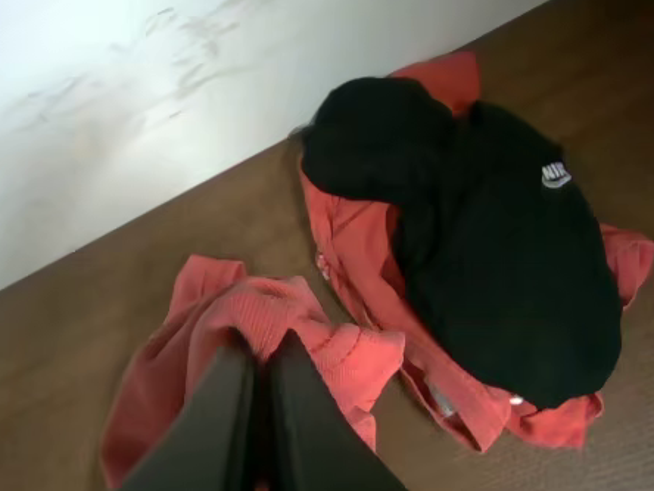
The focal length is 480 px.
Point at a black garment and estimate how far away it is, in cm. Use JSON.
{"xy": [497, 244], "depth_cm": 36.8}
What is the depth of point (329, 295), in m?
0.46
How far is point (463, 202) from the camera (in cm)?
38.1
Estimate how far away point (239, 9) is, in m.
0.38
